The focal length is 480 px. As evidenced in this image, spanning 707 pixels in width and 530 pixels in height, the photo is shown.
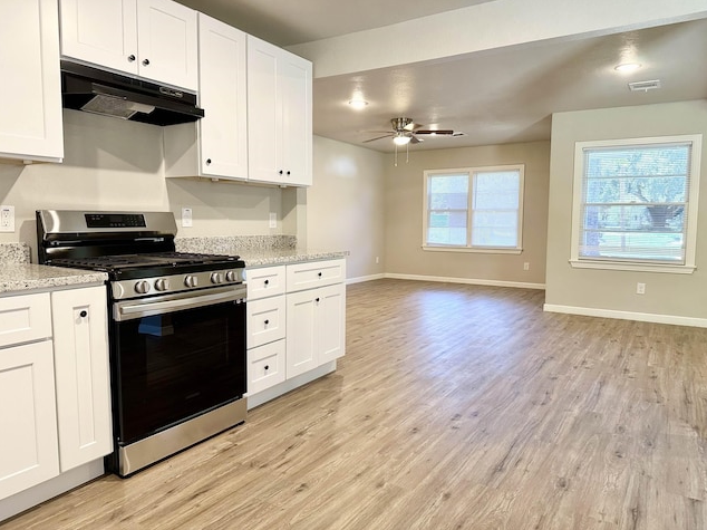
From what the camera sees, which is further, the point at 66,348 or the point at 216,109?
the point at 216,109

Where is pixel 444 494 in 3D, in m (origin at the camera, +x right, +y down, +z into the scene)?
(0.38, 0.96, 2.03)

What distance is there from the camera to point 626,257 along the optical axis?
5.71 metres

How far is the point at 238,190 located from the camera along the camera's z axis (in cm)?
344

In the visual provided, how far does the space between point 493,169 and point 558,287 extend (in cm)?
295

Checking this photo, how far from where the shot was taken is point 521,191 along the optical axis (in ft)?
26.5

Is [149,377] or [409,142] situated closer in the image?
[149,377]

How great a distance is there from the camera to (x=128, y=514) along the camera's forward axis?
6.09 feet

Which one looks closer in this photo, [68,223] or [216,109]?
[68,223]

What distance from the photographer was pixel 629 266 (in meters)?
5.66

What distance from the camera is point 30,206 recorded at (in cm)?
229

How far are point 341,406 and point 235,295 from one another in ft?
3.21

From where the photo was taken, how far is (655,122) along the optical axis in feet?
17.8

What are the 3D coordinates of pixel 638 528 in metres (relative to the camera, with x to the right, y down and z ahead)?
(1.07, 0.99, 1.82)

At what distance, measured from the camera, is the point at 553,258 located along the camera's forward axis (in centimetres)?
603

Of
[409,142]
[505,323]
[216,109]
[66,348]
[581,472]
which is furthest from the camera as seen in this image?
[409,142]

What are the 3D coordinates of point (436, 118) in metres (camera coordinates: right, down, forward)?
(1.07, -1.88, 6.21)

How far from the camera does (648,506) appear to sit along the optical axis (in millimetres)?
1966

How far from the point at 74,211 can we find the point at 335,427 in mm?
1754

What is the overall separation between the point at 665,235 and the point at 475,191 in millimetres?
3452

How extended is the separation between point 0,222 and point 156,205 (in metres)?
0.84

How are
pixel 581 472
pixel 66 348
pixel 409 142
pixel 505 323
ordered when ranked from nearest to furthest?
pixel 66 348, pixel 581 472, pixel 505 323, pixel 409 142

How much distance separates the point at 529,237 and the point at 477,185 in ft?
4.11
